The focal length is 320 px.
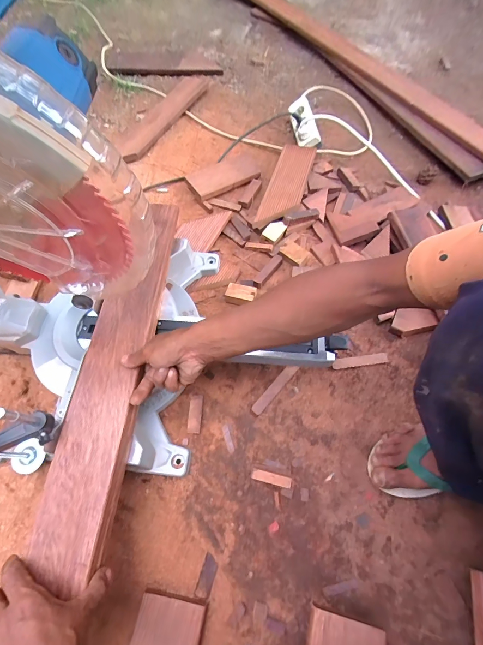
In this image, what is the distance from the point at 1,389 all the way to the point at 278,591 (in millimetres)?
560

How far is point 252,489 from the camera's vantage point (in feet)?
1.67

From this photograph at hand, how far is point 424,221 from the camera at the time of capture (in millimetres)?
700

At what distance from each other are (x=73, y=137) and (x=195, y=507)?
505 millimetres

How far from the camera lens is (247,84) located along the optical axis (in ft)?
3.55

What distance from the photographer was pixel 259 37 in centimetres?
119.2

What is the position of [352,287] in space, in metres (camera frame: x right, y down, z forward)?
(0.130, -0.040, 0.368)

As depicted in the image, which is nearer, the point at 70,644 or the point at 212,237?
the point at 70,644

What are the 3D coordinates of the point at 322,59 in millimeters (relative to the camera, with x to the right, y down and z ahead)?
(283, -912, 1101)

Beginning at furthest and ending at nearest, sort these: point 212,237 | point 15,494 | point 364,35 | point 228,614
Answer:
1. point 364,35
2. point 212,237
3. point 15,494
4. point 228,614

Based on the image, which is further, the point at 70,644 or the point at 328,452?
the point at 328,452

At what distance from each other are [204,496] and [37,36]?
2.048ft

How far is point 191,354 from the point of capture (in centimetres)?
42.9

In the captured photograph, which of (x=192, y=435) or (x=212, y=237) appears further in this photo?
(x=212, y=237)

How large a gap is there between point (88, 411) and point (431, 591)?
1.816 feet

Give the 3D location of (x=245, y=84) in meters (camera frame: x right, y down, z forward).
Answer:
(0.012, -0.812, 1.083)

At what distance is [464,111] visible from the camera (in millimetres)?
935

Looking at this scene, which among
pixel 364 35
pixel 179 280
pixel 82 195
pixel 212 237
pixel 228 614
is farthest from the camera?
pixel 364 35

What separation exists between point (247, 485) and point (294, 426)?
0.404 ft

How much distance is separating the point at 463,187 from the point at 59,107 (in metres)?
0.93

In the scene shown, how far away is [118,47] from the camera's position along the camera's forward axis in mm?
1262

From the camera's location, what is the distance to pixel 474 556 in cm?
46.8

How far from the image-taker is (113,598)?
0.44m
